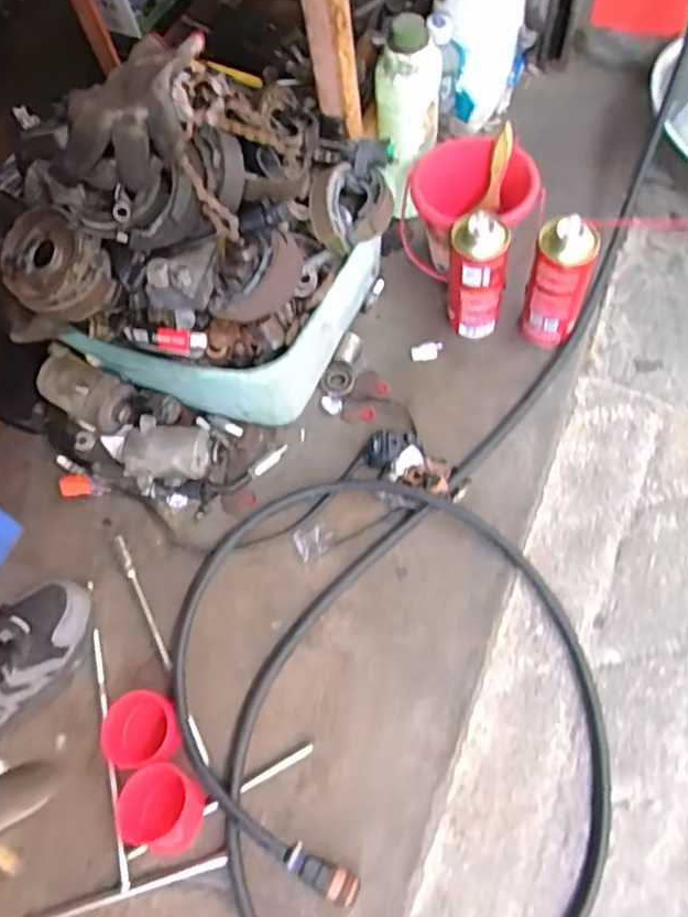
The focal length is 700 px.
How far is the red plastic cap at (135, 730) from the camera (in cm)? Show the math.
Edge pixels: (135, 689), (135, 770)
Physical size ≈ 7.9 cm
Size in pixels = 770 - 689 = 81 px
Distance from the camera = focal length · physical size / size in pixels = 700 · 7.9 / 81 = 68.3 cm
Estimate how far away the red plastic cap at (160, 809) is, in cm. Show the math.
Edge pixels: (161, 762), (160, 855)
Physical size ≈ 8.8 cm
Size in pixels = √((161 - 160)² + (855 - 762)²) = 93 px
Distance from the camera = focal length · physical size / size in pixels = 700 · 8.8 / 93 = 66.2 cm
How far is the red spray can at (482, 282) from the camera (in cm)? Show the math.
Edge pixels: (484, 210), (466, 338)
Physical size ≈ 15.3 cm
Size in pixels = √((484 - 466)² + (338 - 210)²) = 129 px
Distance from the camera = focal length · physical size / size in pixels = 700 · 15.3 / 129 = 83.0 cm
